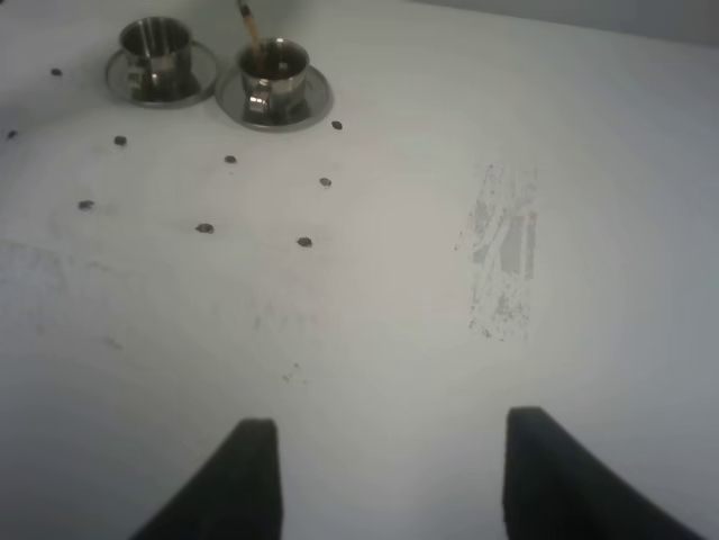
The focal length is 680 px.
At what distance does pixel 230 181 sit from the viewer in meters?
0.525

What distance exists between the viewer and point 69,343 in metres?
0.425

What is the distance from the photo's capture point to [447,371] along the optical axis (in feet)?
1.418

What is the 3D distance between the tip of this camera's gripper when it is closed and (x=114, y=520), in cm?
4.5

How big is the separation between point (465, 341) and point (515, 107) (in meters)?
0.259

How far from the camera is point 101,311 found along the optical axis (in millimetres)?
442

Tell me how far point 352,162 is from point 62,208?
21.8 centimetres

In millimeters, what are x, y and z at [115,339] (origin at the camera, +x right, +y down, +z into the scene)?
(-154, 42, 430)

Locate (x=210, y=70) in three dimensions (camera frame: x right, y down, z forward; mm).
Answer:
(-133, -176, 603)

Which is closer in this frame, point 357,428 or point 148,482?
point 148,482

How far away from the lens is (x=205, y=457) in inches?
15.15

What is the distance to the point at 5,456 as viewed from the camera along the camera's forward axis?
0.378m

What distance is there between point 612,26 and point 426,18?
0.189 meters

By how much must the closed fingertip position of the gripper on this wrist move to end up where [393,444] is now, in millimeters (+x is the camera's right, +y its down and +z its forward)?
(16, 71, 278)

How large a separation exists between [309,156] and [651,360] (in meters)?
0.293

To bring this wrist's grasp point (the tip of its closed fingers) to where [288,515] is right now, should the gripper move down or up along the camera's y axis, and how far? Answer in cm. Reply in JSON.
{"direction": "down", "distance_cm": 10.0}

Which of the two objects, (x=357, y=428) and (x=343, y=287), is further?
(x=343, y=287)

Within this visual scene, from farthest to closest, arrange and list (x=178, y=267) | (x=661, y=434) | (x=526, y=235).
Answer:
(x=526, y=235) → (x=178, y=267) → (x=661, y=434)

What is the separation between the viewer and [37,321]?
0.434 m

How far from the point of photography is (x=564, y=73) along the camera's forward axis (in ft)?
2.122

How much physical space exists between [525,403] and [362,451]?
0.106m

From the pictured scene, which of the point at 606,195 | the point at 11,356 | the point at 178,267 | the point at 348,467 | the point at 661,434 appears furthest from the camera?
the point at 606,195

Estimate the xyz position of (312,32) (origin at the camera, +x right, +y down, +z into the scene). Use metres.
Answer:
(-0.047, -0.229, 0.660)

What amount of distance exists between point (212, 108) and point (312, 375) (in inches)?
10.66

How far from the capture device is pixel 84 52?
0.614 m

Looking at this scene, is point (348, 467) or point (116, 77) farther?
point (116, 77)

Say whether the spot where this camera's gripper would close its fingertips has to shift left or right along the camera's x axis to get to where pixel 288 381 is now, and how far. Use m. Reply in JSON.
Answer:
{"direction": "left", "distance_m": 0.048}
